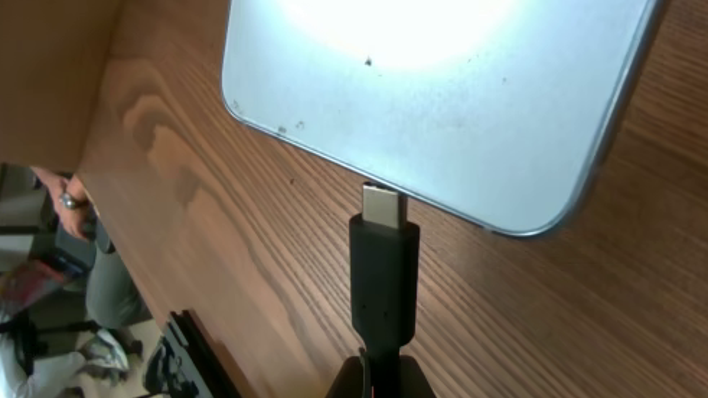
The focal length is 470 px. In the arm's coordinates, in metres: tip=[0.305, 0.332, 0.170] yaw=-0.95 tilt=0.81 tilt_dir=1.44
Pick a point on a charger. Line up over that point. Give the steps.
Charger: pixel (385, 287)
Spot straight below the gripper: (600, 301)
Error right in the picture ~ 0.006 m (as if seen from straight overhead; perspective puts the point's pixel left of the landing spot)
Error up in the picture ~ 0.019 m
Picture right, in the arm's axes = (cos(yaw), sin(yaw)) = (cos(-0.95), sin(-0.95)) = (0.582, -0.813)
Picture up, in the arm's axes = (-sin(yaw), cos(yaw)) = (0.813, 0.582)
Move = error right * picture right + error up * picture up = 0.006 * (0.582, -0.813) + 0.019 * (0.813, 0.582) = (0.019, 0.006) m
New position = tip + move = (0.305, 0.332) + (0.019, 0.006) = (0.324, 0.338) m
Distance to move = sqrt(0.019**2 + 0.006**2) = 0.01992 m
Lined up already (within 0.02 m)? 0.01992 < 0.02, so yes
